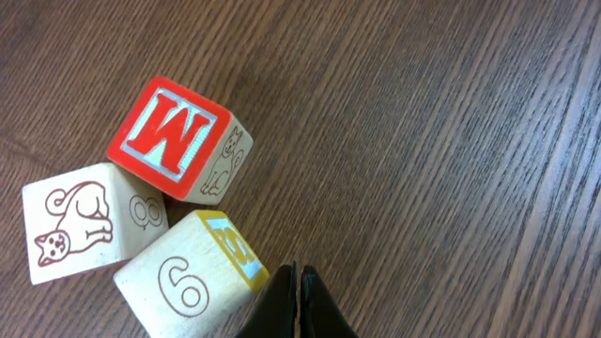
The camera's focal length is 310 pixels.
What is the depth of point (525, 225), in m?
0.108
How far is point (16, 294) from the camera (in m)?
0.119
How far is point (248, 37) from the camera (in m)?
0.128
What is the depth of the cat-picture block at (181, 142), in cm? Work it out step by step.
Actual span ~ 3.9 cm
Opposite edges: (130, 112), (235, 174)
Span in pixels = sqrt((235 - 130)**2 + (174 - 112)**2) = 122 px
Depth = focal length * actual span / span in pixels = 310 * 3.9 / 122 = 9.9 cm
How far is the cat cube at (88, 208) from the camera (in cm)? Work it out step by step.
Actual span ~ 3.0 cm
Opposite edges: (78, 170), (103, 265)
Span in pixels = sqrt((103 - 78)**2 + (265 - 170)**2) = 98 px
Depth = focal length * actual span / span in pixels = 310 * 3.0 / 98 = 9.5 cm
